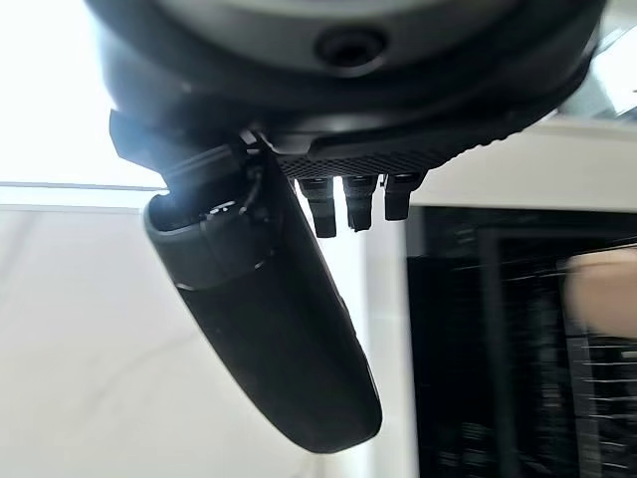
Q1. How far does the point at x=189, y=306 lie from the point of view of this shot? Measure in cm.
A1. Approximately 6.3 centimeters.

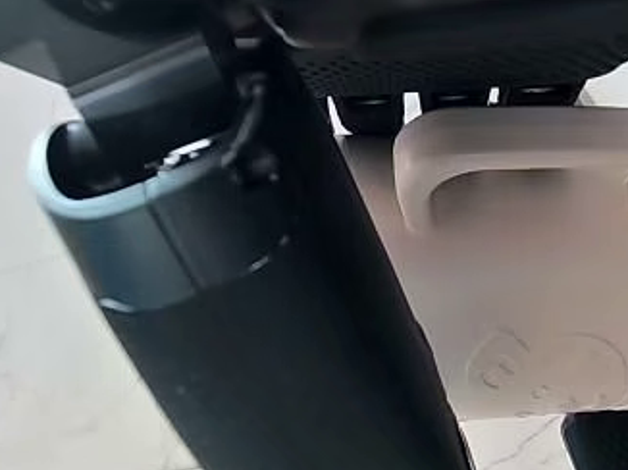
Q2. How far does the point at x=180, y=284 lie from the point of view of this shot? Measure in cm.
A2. Approximately 6.3 centimeters.

